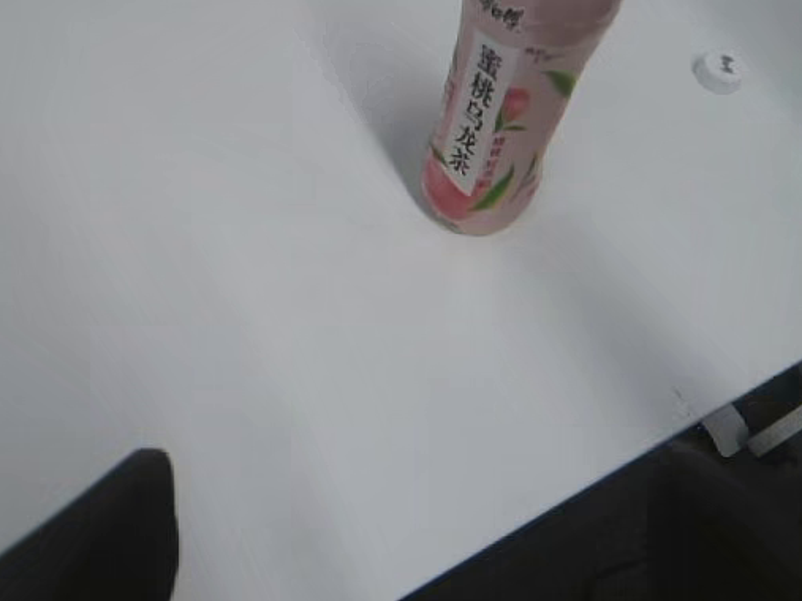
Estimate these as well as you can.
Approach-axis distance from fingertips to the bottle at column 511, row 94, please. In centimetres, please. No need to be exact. 23cm ahead.
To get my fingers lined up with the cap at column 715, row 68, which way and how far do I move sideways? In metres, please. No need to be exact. I'd say 0.19m to the right.
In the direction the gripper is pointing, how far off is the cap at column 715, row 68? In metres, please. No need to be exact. About 0.40m, forward only.
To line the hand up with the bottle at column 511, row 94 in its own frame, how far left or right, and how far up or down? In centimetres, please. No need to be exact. Shift 5cm to the right and 3cm up.
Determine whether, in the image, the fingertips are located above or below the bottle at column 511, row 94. The fingertips appear below the bottle at column 511, row 94 in the image.
